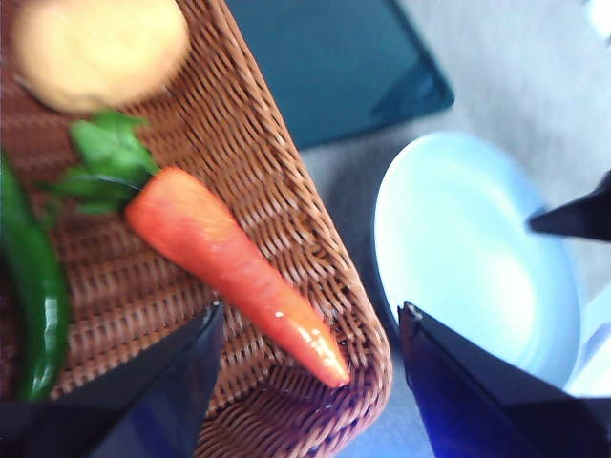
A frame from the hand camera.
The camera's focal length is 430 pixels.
**From where this photo was taken, how far away is the carrot located at (229, 263)? Report lengths in cm. A rough figure will do. Don't use digits.**
Twenty-one centimetres

**Does point (522, 121) appear deeper in the image than the wicker basket located at (316, 239)?**
Yes

**how much deeper in the frame is point (483, 235) than point (182, 322)
Report lengths in cm. A rough figure will do. Don't use digits.**
Sixteen centimetres

**Tell me how far it is between the carrot located at (229, 263) and the wicker basket located at (316, 239). Report lengths in cm. A rough figure will do. Don't use digits.**
Five centimetres

